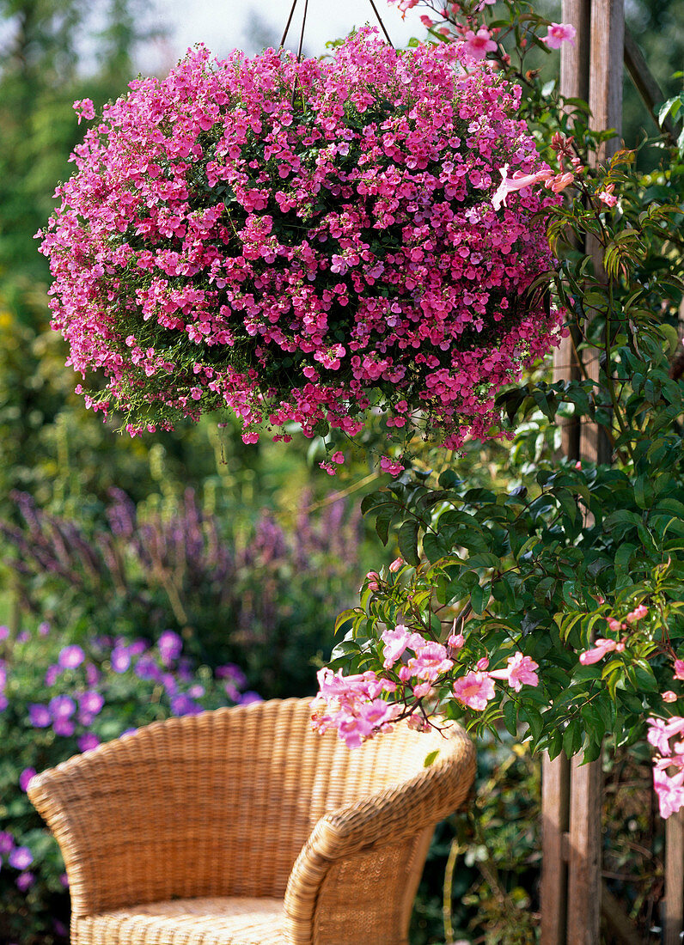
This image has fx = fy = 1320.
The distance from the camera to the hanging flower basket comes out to 1.43m.
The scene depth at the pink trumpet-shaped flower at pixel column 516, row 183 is 1.43m.
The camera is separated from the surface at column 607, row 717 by 1.50m.
